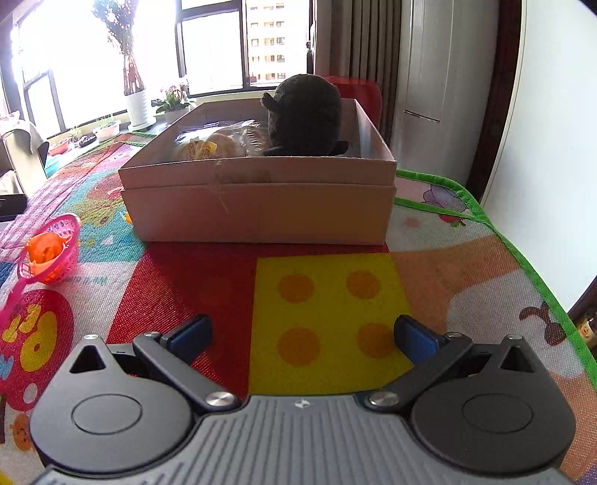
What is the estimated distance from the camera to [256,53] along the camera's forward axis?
2.270 metres

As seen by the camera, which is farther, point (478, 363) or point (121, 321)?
point (121, 321)

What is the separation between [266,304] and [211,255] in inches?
2.41

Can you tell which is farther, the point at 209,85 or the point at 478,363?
the point at 209,85

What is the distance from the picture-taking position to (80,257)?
0.640ft

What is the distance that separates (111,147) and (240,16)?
2626mm

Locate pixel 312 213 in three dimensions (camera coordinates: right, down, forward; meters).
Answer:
(0.007, -0.025, 0.185)

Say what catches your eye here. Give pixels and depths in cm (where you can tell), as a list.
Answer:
- dark plush toy (304, 116): 22.3 cm
- pink toy net (52, 248)
- bagged snack (213, 147): 20.7 cm
- cardboard box (261, 198): 17.8 cm
- white wall (552, 149)

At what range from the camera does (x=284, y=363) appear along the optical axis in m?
0.137

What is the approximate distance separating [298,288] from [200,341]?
0.077 m

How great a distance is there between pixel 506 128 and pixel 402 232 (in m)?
0.648

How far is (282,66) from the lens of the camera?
94.52 inches

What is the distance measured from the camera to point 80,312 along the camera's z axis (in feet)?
0.499

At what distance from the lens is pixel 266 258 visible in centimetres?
19.4

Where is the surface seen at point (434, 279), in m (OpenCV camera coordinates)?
(0.091, 0.020, 0.175)

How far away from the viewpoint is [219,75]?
7.922 ft

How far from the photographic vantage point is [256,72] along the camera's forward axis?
242.8 cm
